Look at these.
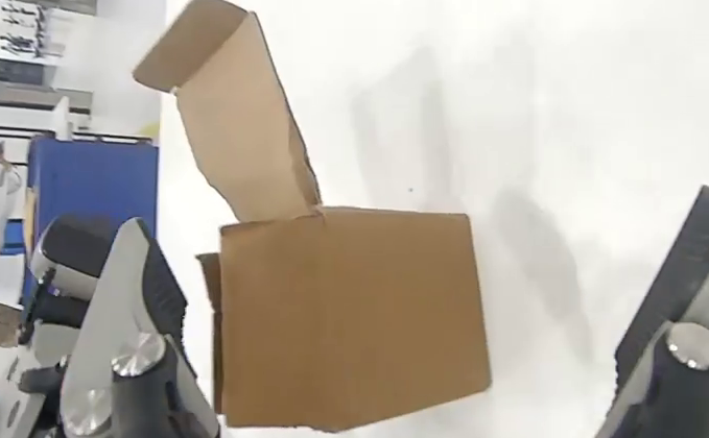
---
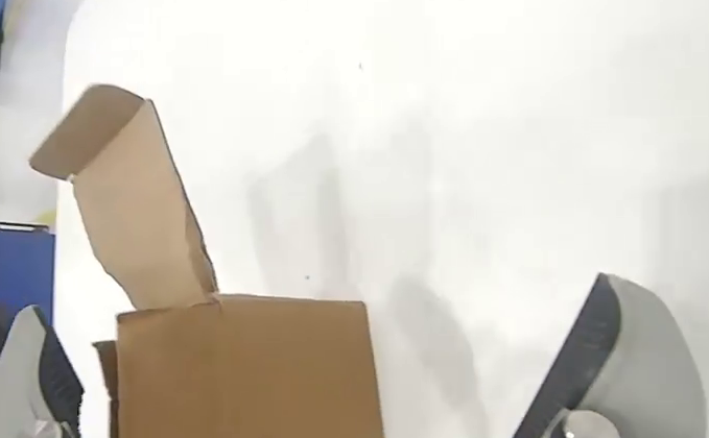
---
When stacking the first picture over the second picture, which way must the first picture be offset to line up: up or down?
Down.
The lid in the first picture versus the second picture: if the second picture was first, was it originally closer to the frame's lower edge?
Yes.
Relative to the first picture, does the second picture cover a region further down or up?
Up.
